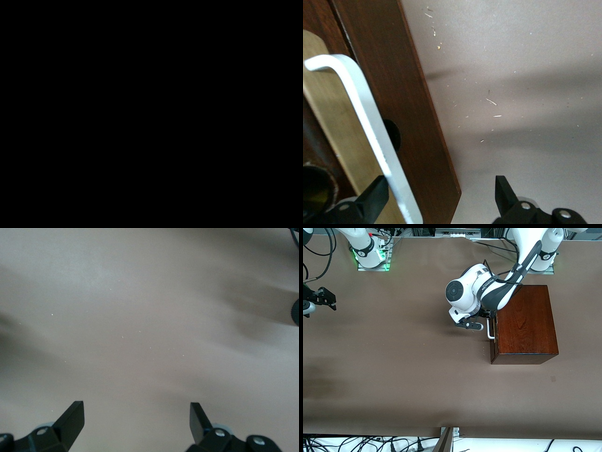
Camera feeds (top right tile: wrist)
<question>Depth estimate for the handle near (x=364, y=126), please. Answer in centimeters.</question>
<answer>12.5cm</answer>
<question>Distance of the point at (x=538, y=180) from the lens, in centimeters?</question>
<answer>27.4cm</answer>
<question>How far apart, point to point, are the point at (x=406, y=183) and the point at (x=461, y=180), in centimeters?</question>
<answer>18.9cm</answer>
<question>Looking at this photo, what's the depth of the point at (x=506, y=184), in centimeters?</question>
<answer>13.2cm</answer>
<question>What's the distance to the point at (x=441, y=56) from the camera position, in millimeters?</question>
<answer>254mm</answer>
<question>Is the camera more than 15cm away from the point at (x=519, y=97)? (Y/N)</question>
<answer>Y</answer>
